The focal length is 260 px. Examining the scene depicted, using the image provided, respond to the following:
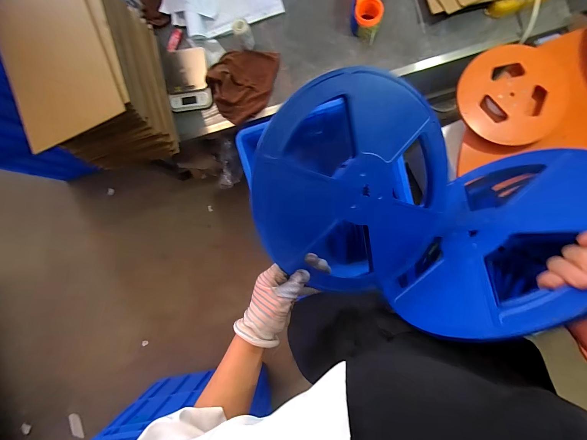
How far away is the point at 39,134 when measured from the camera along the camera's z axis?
74.2cm

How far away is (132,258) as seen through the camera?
1.343m

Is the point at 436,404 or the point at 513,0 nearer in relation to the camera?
the point at 436,404

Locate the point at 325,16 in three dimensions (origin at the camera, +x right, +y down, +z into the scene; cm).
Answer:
(10.5, -67.6, 86.5)

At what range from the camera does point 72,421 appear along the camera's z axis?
4.553 feet

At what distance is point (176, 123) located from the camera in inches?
34.98

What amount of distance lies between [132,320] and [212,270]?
49.1 cm

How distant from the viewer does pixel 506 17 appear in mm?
814

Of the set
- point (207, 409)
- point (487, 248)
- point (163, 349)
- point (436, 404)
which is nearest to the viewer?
point (436, 404)

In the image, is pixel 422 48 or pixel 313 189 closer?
pixel 313 189

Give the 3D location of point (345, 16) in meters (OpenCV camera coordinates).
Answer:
(0.169, -0.667, 0.853)

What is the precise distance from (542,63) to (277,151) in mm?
858

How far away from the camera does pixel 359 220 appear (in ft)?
1.268

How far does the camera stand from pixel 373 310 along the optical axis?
42.5cm

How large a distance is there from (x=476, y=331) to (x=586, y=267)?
0.117 m

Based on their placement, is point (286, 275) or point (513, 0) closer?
point (286, 275)

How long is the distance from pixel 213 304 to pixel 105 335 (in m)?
0.581

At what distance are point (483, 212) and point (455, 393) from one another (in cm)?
29.8

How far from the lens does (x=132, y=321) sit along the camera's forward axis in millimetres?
1429

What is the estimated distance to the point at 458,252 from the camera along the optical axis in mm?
384

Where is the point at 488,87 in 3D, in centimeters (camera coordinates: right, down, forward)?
(54.2, -36.7, 72.3)

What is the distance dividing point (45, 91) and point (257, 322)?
943 mm

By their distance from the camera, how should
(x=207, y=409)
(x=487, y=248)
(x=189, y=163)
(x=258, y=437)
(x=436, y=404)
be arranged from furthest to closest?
(x=189, y=163), (x=487, y=248), (x=207, y=409), (x=258, y=437), (x=436, y=404)
